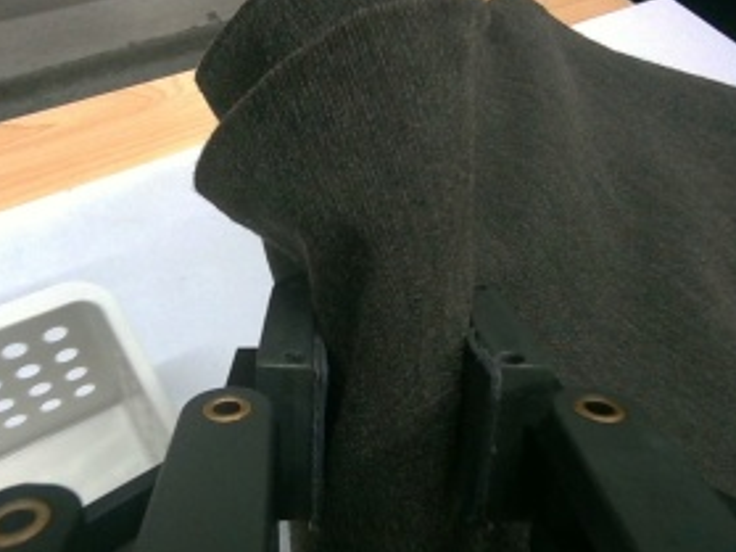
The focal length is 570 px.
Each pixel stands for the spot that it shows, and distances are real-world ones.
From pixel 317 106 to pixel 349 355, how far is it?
0.037 m

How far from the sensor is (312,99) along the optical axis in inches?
3.28

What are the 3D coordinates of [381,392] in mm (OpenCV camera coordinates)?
(2, 17, 83)

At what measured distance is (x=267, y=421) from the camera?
0.227ft

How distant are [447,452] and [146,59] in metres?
1.480

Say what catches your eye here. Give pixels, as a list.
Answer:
- cloth [510, 212]

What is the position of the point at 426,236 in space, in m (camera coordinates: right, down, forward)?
(0.008, -0.006, 0.084)

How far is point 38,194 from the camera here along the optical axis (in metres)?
0.349

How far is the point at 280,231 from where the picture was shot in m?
0.091

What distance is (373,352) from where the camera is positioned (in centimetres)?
8.3

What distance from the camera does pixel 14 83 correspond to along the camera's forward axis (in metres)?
1.231

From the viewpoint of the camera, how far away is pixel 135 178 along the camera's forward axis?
347 mm

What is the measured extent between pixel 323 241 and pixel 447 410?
0.102 ft

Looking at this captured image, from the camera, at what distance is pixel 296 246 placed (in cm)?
9.1

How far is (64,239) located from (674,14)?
0.590m

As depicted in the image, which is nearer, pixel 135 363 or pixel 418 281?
pixel 418 281

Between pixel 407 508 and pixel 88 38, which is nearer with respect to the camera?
pixel 407 508

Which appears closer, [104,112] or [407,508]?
[407,508]
